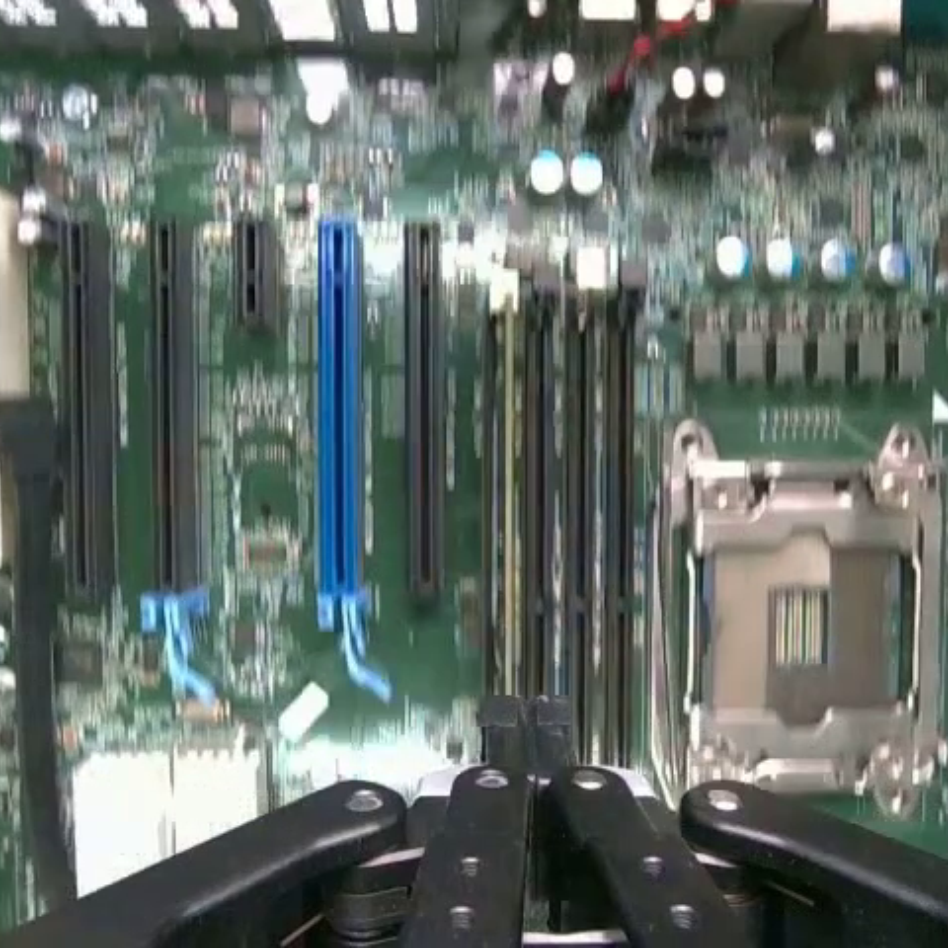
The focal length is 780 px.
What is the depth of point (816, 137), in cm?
18.6
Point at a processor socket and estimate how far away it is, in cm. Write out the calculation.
Position in the image: (800, 561)
Opposite edges: (801, 461), (807, 791)
Apparent span = sqrt((807 - 801)^2 + (791 - 461)^2) = 330 px
True span ≈ 8.5 cm
Depth = focal length * true span / apparent span = 780 * 8.5 / 330 = 20.1 cm
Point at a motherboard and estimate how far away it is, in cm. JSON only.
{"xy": [322, 403], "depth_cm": 18.6}
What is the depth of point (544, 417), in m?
0.19
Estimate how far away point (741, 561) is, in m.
0.20
